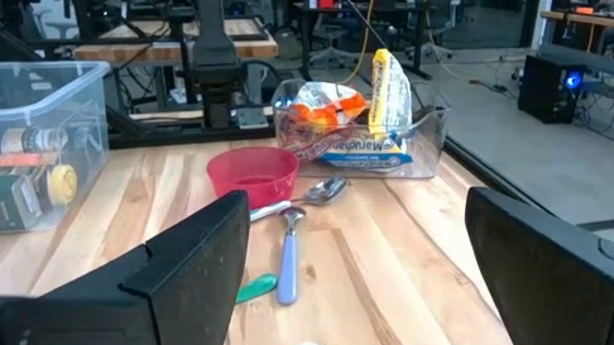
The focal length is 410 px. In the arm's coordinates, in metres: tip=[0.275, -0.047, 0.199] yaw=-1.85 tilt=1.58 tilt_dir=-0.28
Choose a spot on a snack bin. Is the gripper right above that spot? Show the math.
Snack bin: pixel (17, 125)
Where the gripper would land: below the image
Gap right in the image ~ -0.329 m
Gap up in the image ~ 0.297 m
Image right, in the arm's axes = (cos(yaw), sin(yaw)) = (cos(-1.85), sin(-1.85)) = (-0.276, -0.961)
Image up, in the arm's axes = (-sin(yaw), cos(yaw)) = (0.961, -0.276)
Move = gap right * image right + gap up * image up = -0.329 * (-0.276, -0.961) + 0.297 * (0.961, -0.276) = (0.376, 0.234) m
Target = tip + move = (0.275, -0.047) + (0.376, 0.234) = (0.651, 0.187) m
Length of the move = sqrt(0.376**2 + 0.234**2) = 0.443 m
Lined up (within 0.02 m)? 0.443 >= 0.02, so no
